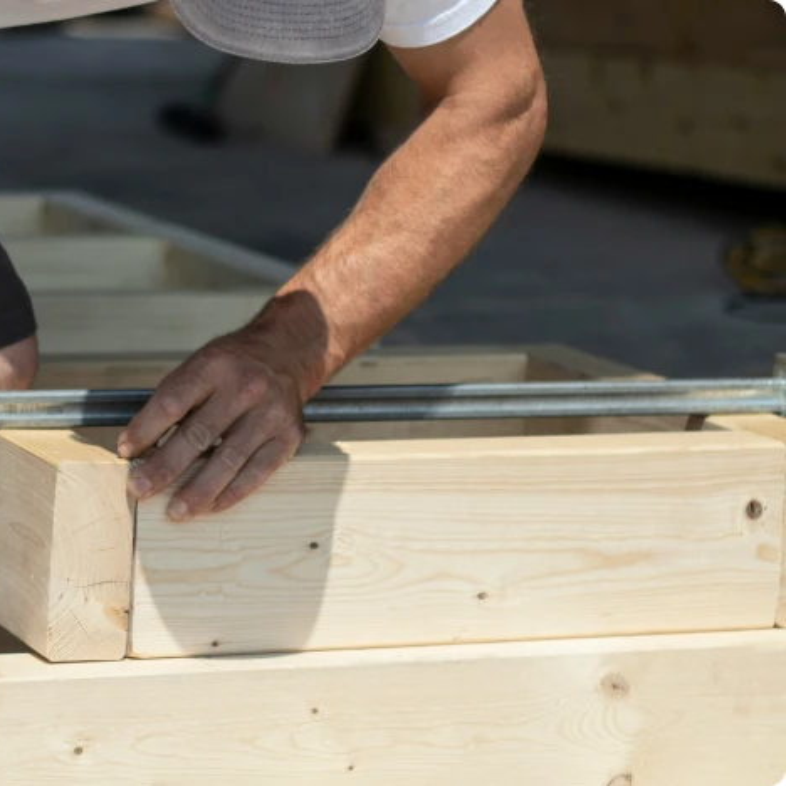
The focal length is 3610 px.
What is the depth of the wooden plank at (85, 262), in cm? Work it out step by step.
Edges: (12, 262), (165, 262)
Real size ~ 34.4 cm
Size in the image = 165 - 12 = 153 px
Distance from the camera = focal length * real size / size in the image = 3610 * 34.4 / 153 = 811.7 cm
